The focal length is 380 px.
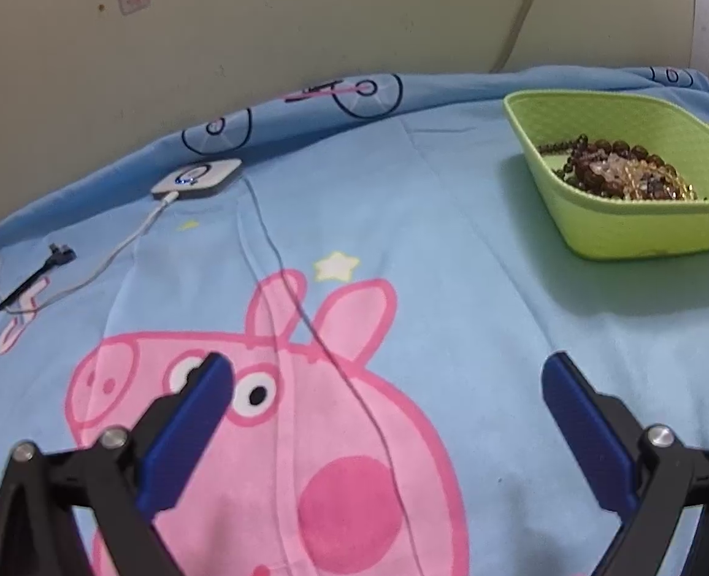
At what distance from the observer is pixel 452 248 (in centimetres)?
21.6

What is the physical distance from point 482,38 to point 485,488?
0.411 meters

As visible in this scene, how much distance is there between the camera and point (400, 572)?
4.24 inches

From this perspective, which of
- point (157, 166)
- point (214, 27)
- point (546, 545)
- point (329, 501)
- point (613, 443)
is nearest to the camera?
point (613, 443)

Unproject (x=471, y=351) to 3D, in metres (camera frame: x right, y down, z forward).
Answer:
(0.053, 0.030, 0.167)

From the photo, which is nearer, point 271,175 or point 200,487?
point 200,487

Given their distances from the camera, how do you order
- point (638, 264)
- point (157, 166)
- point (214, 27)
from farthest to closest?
point (157, 166)
point (214, 27)
point (638, 264)

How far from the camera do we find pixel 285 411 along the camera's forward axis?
16.4 centimetres

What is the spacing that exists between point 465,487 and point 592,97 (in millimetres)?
304

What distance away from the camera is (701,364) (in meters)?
0.122

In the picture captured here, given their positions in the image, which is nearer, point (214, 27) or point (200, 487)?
point (200, 487)

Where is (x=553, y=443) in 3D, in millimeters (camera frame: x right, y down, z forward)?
(77, 64, 127)

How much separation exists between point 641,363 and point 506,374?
0.068 metres

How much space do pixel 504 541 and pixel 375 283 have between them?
14.5 centimetres

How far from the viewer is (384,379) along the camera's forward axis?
6.57 inches

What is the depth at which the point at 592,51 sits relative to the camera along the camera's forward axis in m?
0.336

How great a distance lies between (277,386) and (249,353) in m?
0.028

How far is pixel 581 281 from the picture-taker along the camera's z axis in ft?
0.583

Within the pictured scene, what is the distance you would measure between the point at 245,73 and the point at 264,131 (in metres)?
0.068

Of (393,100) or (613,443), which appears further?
(393,100)

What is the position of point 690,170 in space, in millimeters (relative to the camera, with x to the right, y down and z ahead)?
(267, -88, 200)

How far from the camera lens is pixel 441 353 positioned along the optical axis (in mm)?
170

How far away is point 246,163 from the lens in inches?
13.79
